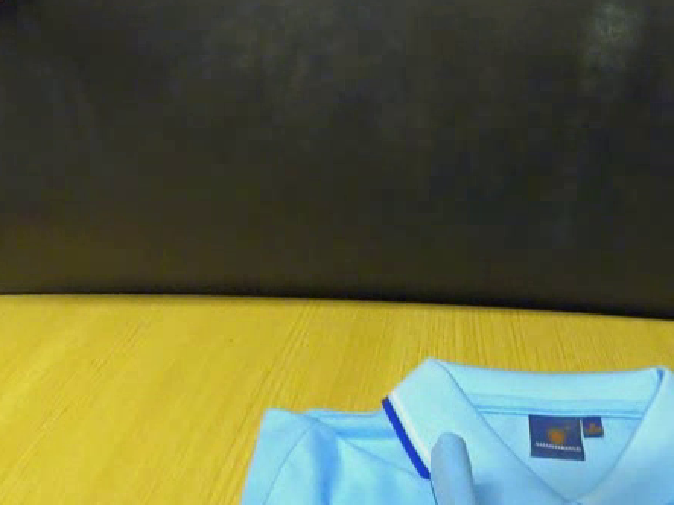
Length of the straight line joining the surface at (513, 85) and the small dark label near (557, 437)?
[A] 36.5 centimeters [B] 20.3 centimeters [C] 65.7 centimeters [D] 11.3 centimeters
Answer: B
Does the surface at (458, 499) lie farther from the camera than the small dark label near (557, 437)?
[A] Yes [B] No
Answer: B
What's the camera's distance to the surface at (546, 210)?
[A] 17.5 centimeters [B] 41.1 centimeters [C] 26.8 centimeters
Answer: C
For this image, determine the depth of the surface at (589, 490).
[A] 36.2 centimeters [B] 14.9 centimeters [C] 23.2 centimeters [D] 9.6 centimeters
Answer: B
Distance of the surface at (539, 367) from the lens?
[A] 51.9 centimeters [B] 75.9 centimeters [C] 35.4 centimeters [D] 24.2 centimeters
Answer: D
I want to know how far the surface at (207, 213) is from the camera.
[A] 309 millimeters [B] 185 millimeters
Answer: A
